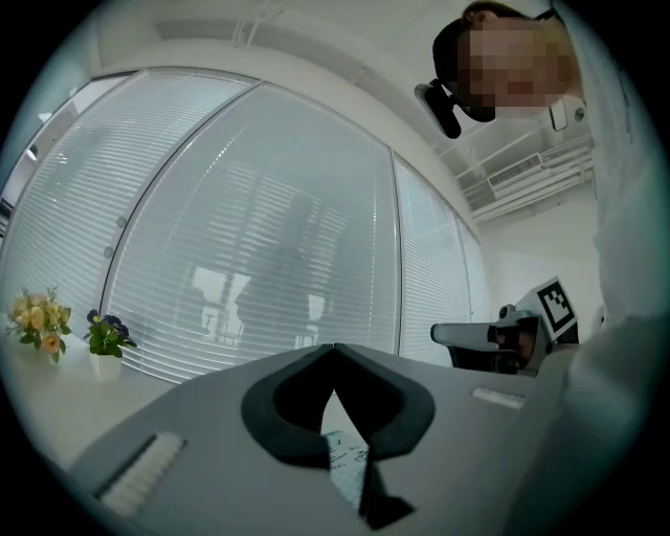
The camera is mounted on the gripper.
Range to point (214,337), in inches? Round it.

14 inches

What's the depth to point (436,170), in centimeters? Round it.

160 centimeters

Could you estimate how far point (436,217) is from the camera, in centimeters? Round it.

120 centimeters

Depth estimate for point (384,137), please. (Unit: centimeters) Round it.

111 centimeters

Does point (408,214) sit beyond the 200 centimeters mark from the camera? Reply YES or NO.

NO

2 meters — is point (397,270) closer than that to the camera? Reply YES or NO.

YES

